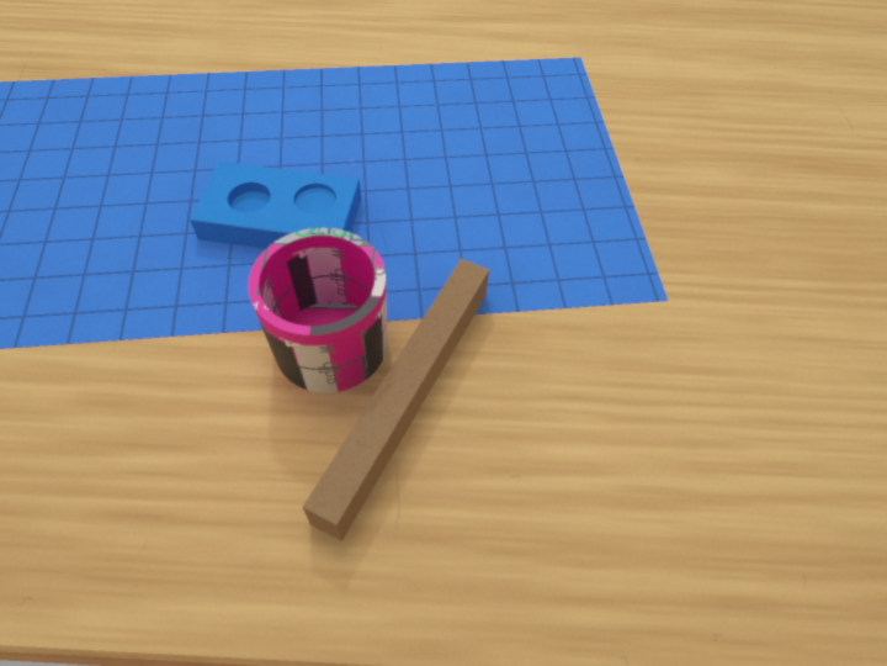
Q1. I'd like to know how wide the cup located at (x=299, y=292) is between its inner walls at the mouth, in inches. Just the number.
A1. 2.0

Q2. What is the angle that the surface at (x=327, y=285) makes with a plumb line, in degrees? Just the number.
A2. 2

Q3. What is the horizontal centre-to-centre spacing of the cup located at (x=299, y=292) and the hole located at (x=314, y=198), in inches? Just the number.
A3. 3.4

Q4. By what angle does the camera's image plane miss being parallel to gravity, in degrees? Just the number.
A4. 56

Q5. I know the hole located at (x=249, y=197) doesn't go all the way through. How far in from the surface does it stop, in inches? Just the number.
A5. 0.3

